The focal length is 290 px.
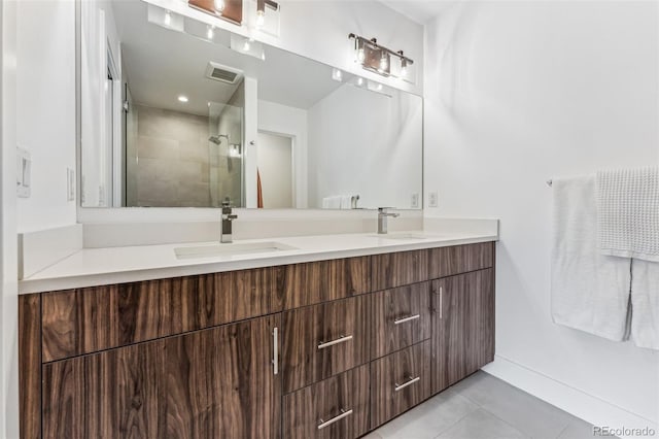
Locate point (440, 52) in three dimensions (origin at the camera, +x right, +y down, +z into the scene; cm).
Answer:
(80, -121, 211)

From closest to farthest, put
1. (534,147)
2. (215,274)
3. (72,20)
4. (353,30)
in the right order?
(215,274)
(72,20)
(534,147)
(353,30)

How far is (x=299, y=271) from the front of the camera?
1.01 meters

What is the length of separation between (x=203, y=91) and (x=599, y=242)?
1940mm

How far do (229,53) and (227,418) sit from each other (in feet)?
5.15

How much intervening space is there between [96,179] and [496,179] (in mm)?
2049

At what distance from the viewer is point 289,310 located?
100 centimetres

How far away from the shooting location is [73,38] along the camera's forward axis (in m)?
1.11

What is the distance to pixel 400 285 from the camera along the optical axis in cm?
129

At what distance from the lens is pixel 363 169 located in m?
1.96

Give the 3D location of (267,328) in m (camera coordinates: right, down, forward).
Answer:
(-0.20, 0.35, 0.95)

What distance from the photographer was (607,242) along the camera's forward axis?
1.27 metres

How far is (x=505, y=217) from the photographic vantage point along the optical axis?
68.5 inches

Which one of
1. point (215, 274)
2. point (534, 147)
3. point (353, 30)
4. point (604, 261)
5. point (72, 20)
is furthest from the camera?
point (353, 30)

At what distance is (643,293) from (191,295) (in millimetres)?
1725

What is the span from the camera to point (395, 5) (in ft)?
6.67

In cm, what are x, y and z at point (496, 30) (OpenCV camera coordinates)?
(102, -115, 178)

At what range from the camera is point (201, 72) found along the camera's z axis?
55.2 inches

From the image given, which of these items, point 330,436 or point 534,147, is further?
point 534,147

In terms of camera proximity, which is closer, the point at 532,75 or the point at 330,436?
the point at 330,436

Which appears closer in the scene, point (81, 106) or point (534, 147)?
point (81, 106)

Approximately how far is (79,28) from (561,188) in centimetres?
222

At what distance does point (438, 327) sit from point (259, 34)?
1768 millimetres
